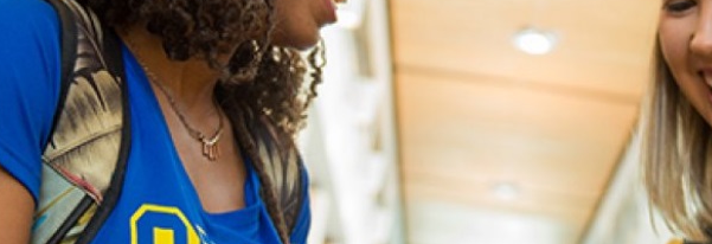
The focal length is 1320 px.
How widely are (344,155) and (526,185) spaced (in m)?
4.20

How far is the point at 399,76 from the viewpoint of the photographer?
12.6 meters

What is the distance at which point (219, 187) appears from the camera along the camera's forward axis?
192 centimetres

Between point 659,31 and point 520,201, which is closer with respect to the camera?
point 659,31

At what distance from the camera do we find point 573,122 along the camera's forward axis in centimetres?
1303

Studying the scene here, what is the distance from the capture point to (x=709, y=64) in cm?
206

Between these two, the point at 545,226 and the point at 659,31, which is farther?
the point at 545,226

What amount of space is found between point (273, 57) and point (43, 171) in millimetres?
836

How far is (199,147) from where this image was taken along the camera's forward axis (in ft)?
6.32

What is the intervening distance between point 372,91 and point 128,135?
10.5 meters

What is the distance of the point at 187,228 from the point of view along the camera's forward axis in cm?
165

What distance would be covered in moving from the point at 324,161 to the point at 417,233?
25.4 ft

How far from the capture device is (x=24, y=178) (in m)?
1.45

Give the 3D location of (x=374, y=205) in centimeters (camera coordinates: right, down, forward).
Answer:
(22, 95, 1500)

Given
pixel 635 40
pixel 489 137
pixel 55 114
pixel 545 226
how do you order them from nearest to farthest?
pixel 55 114, pixel 635 40, pixel 489 137, pixel 545 226

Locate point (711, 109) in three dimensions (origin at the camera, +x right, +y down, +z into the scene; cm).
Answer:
(57, -2, 209)

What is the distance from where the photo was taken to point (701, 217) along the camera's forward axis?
218cm

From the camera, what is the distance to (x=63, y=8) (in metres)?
1.66

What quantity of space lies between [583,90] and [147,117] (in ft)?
35.3

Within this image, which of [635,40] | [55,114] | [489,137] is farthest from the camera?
[489,137]

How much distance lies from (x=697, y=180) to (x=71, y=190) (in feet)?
3.81

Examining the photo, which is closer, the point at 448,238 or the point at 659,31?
the point at 659,31

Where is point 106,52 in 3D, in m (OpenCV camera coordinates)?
(-0.32, -0.09, 1.71)
